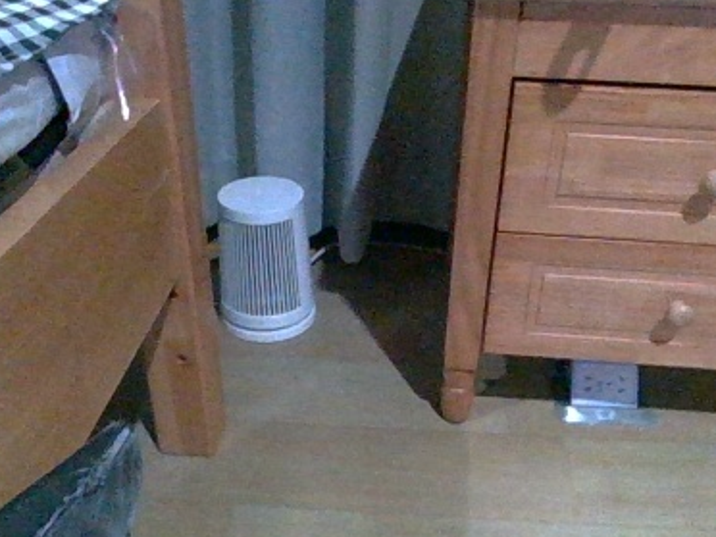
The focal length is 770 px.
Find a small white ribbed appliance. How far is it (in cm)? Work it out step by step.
Pixel: (266, 258)
Edge pixels: (262, 178), (269, 341)
Size in the image = √((269 - 262)² + (341 - 178)²) = 163 px
Real size ≈ 20.3 cm
Distance from the camera = focal length · real size / size in the image = 770 · 20.3 / 163 = 95.9 cm
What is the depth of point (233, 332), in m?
1.012
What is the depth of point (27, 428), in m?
0.395
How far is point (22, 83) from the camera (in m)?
0.449
